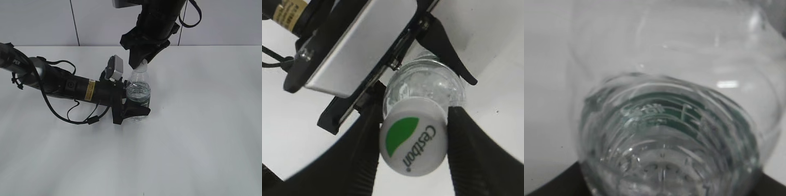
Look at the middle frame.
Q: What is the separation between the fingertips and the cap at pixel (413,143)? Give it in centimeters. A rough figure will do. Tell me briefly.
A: From the fingertips, the distance to the cap at pixel (413,143) comes to 2 centimeters.
